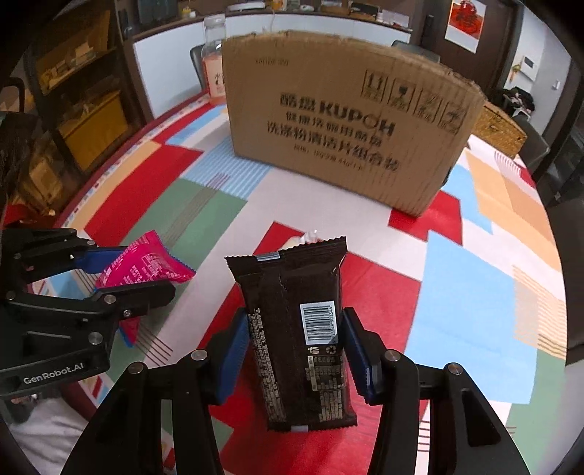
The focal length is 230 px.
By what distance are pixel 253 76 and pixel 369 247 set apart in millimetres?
190

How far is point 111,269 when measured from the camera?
0.345 ft

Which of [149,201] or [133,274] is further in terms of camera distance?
[149,201]

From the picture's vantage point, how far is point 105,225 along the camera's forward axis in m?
0.207

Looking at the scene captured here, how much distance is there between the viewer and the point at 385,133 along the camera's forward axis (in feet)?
0.506

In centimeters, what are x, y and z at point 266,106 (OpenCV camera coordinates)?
(-2.7, -13.6, 17.8)

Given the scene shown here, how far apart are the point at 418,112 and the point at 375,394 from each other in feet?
0.575

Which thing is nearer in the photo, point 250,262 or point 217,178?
point 250,262

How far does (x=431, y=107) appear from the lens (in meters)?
0.116

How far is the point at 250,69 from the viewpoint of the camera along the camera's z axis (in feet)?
0.482

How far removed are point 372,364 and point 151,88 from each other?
43.51 inches

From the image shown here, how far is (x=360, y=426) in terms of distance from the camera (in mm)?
122

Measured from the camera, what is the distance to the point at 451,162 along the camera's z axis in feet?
0.467

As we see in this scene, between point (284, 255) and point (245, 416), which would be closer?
point (284, 255)

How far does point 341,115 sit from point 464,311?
0.209m

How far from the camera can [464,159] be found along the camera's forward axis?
29.5 cm

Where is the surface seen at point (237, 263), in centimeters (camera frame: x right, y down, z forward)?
(-2.7, 0.6, 10.3)
